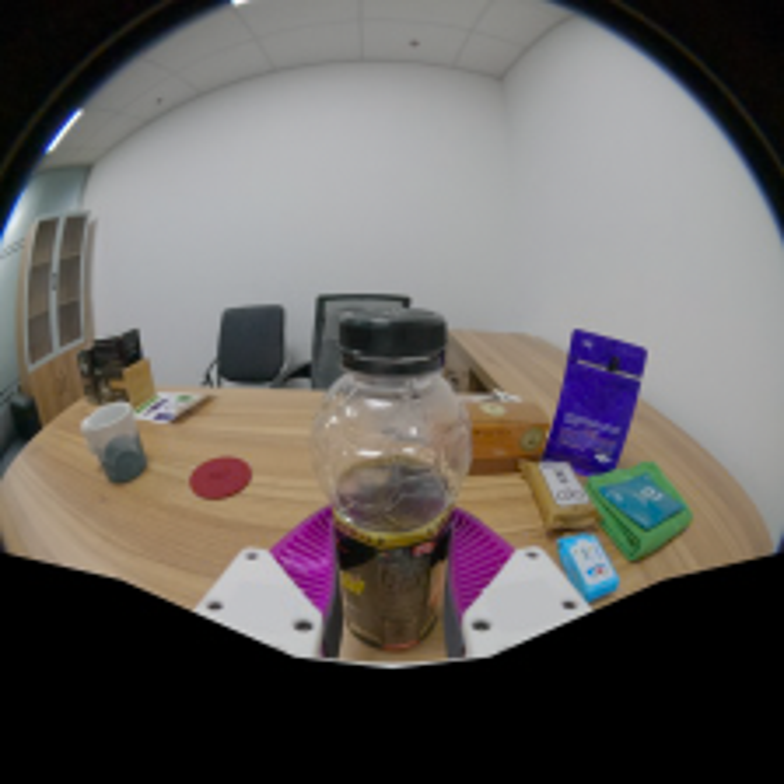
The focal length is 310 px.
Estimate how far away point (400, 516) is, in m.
0.094
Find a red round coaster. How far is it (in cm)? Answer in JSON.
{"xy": [222, 474], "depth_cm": 35.1}
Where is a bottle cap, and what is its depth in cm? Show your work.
Position in the image: (351, 323)
Opposite edges: (341, 341), (446, 341)
Apparent size = 446 - 341 = 105 px
Real size ≈ 3.3 cm
Distance = focal length * real size / apparent size = 310 * 3.3 / 105 = 9.7 cm
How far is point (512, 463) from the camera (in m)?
0.383
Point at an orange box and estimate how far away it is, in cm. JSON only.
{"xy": [502, 435], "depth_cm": 36.6}
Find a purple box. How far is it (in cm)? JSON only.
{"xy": [600, 397], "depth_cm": 35.2}
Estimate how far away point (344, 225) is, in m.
1.490
